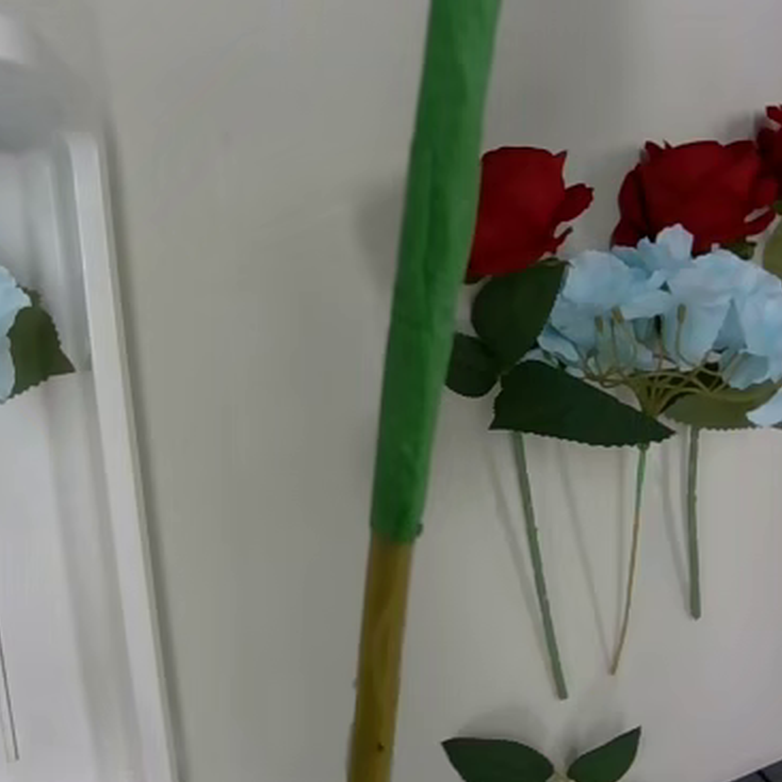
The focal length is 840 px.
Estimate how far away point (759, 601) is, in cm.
59.1
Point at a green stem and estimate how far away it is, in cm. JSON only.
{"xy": [546, 614], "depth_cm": 52.1}
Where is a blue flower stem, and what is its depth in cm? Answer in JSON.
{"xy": [691, 529], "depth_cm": 55.8}
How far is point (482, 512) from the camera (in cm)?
49.5
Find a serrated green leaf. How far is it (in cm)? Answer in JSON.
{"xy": [610, 761], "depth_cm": 52.0}
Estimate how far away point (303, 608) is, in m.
0.46
